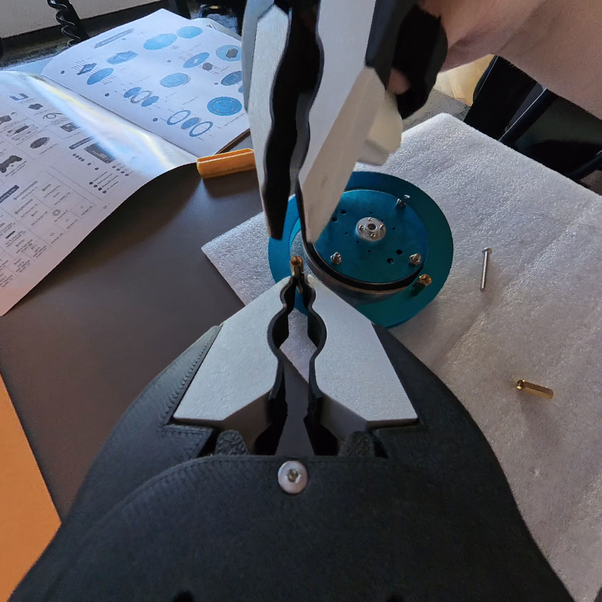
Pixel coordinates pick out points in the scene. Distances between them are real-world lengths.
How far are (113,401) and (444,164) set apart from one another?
32.7cm

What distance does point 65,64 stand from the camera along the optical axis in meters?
0.317

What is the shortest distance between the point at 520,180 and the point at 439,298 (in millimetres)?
159

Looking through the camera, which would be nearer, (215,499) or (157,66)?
(215,499)

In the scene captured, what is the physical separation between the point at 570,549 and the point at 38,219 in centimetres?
39.0

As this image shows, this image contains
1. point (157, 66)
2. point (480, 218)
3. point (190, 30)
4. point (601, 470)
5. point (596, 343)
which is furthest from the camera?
point (190, 30)

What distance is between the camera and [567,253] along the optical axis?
0.193 meters

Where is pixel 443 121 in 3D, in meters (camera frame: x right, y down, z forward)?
(0.154, -0.195, 0.274)

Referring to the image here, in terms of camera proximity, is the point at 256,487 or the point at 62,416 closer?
the point at 256,487

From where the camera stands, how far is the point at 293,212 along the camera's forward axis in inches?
6.98

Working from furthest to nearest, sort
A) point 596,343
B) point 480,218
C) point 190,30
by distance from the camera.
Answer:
point 190,30 → point 480,218 → point 596,343

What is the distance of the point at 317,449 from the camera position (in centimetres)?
13.8

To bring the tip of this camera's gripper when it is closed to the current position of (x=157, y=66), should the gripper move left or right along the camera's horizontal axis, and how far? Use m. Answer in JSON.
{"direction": "left", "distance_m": 0.182}

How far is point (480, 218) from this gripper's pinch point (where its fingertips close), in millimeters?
170

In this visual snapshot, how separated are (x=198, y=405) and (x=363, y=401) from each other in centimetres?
4.4

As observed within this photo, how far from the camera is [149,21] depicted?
1.212 feet

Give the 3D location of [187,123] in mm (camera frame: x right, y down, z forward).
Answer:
(-124, -194, 275)

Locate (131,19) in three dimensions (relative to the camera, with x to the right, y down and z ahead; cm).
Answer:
(-141.5, -234.2, 210.5)

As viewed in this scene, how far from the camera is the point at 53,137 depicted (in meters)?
0.238

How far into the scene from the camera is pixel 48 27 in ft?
6.224

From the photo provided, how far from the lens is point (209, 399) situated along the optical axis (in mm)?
69

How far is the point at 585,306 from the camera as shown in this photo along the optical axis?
173 mm

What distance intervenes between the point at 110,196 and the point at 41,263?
0.236 ft

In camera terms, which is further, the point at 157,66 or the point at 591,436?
the point at 157,66

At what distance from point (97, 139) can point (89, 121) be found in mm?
39

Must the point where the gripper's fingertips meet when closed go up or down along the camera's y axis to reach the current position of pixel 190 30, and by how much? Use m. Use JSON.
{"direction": "up", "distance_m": 0.373}

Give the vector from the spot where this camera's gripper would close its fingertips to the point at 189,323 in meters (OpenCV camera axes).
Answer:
(-0.076, 0.030, 0.021)
